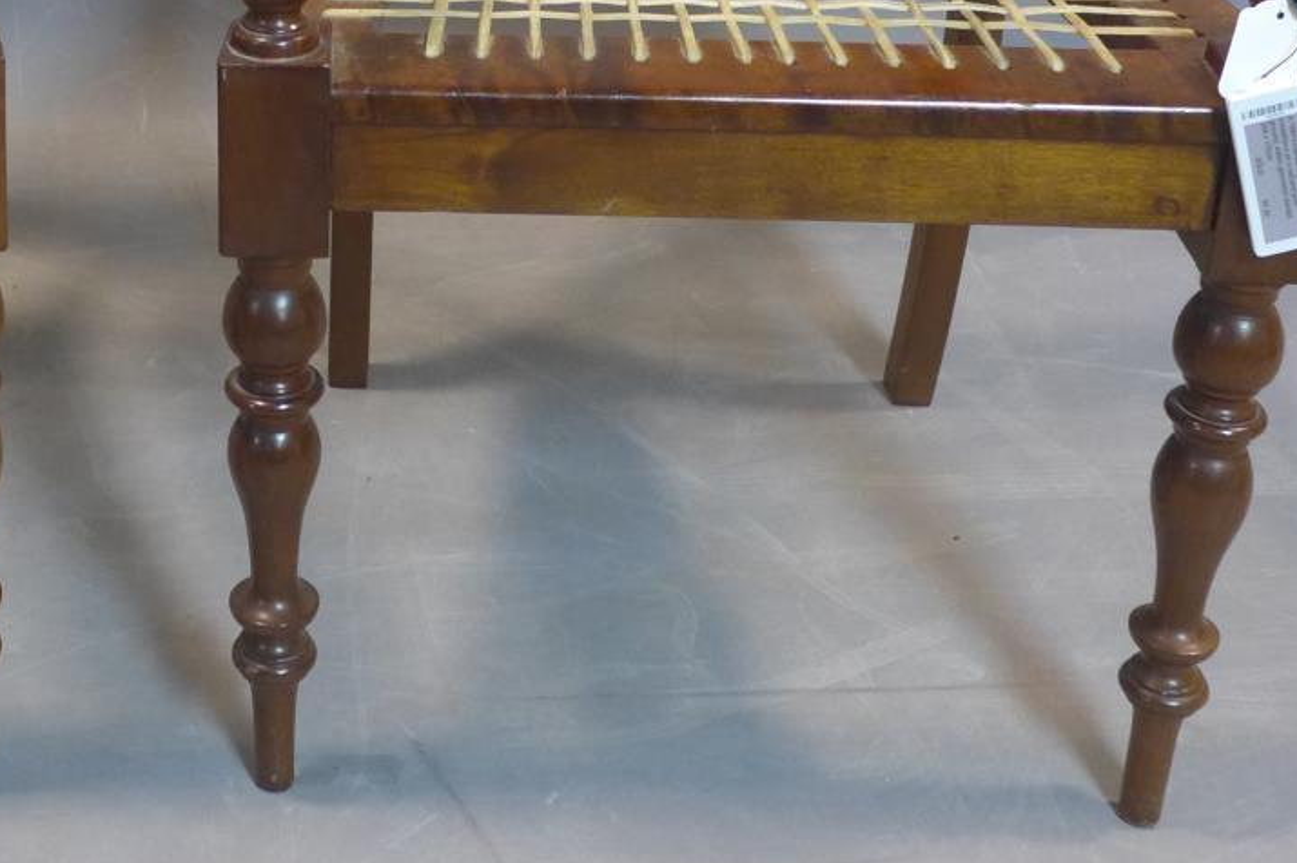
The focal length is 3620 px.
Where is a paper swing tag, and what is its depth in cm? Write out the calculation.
Location: (1279, 131)
Opposite edges: (1261, 2), (1296, 247)
Apparent size = √((1296 − 1261)² + (247 − 2)²) = 247 px
True size ≈ 10.9 cm
Depth = focal length × true size / apparent size = 3620 × 10.9 / 247 = 159.7 cm
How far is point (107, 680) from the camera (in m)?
1.851
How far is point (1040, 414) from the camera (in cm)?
210.4
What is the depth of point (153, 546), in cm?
196.7
